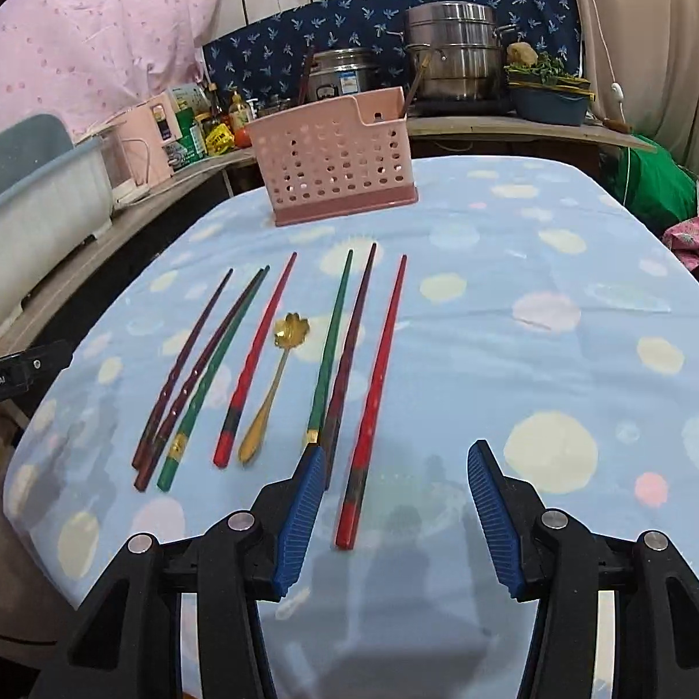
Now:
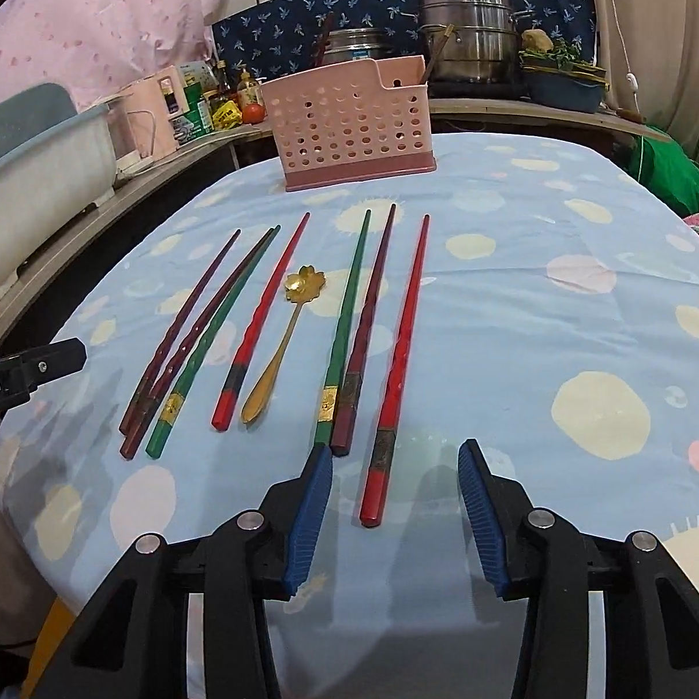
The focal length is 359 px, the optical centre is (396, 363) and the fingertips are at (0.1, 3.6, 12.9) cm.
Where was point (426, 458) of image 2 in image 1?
[392, 493]
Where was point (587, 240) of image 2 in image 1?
[556, 276]
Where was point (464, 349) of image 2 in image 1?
[430, 393]
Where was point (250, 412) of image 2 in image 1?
[245, 452]
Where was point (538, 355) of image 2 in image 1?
[497, 397]
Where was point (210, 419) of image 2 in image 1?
[212, 458]
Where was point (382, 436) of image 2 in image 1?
[355, 474]
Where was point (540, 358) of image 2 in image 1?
[498, 400]
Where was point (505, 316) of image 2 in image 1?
[470, 360]
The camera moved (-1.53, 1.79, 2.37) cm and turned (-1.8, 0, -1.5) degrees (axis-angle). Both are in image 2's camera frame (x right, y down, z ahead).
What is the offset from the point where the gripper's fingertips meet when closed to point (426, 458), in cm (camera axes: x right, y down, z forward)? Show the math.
In image 1: (392, 493)
Lens distortion: small
Without the rotation = (392, 493) rotated by (1.8, 0, 1.5) degrees = (389, 480)
Shift in x = 389 - 426 = -37 px
Pixels from centre = 389 - 396 = -7 px
Depth = (focal length * move right - pixels from centre * move ahead) / shift = (359 * (-1.53) - (-7) * 2.37) / (-37) = (-549.27 - (-16.59)) / (-37) = -532.68 / (-37) = 14.4 cm
Right of the camera = (x - centre x) * depth / focal length = (426 - 396) * 14.4 / 359 = 1.2 cm
Down from the camera = (y - centre y) * depth / focal length = (458 - 363) * 14.4 / 359 = 3.8 cm
From the fingertips = (right, down, depth) - fingertips = (1.2, 3.8, 14.4) - (0.1, 3.6, 12.9) = (1.1, 0.2, 1.5) cm
Between the fingers? maybe
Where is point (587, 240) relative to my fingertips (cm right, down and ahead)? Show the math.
In image 1: (556, 276)
Lens distortion: too large to triangulate
Depth by eye ≈ 23.0 cm
Right of the camera ≈ 14.3 cm
Down from the camera ≈ -9.2 cm
From the fingertips = (right, down, depth) - fingertips = (14.3, -9.2, 23.0) - (0.1, 3.6, 12.9) = (14.2, -12.8, 10.1) cm
Between the fingers? no
